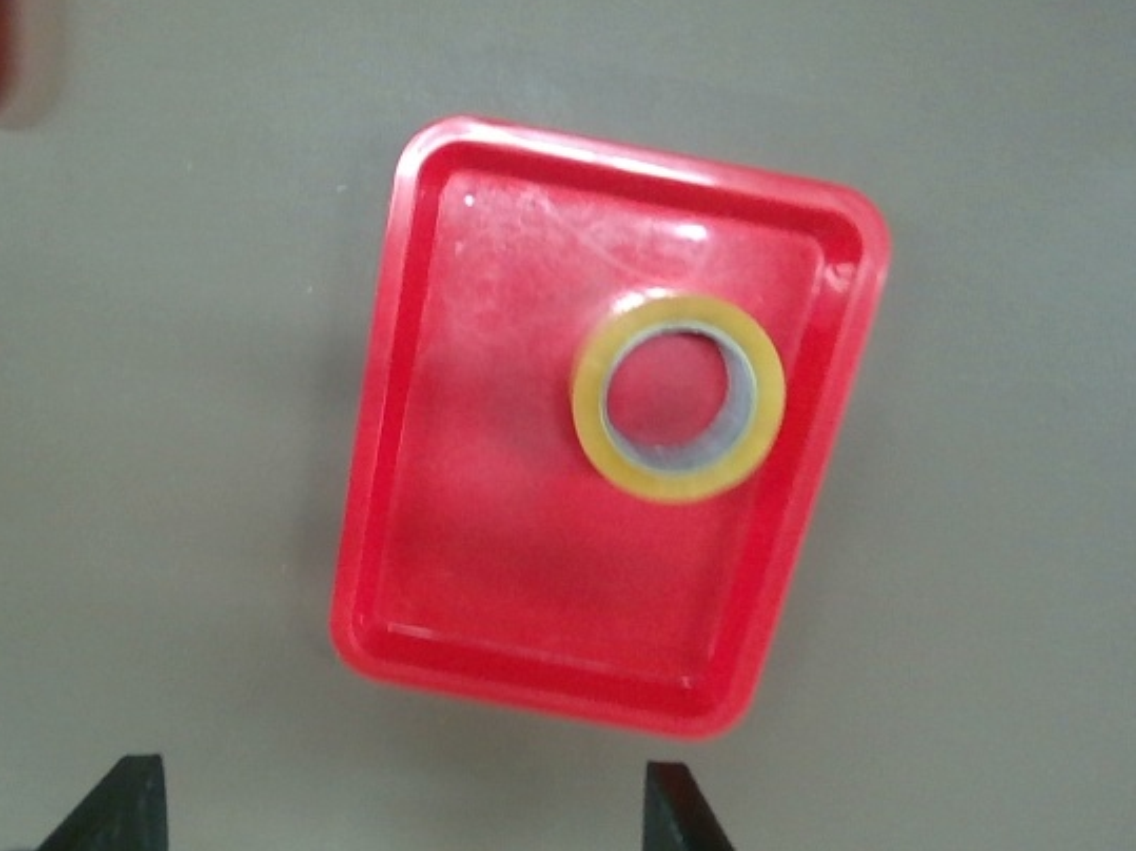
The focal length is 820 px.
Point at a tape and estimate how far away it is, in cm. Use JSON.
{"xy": [721, 458], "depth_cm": 45.4}
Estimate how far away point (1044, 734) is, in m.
0.527
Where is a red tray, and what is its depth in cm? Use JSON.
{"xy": [506, 576], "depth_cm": 52.1}
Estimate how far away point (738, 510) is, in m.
0.501
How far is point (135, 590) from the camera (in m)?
0.540
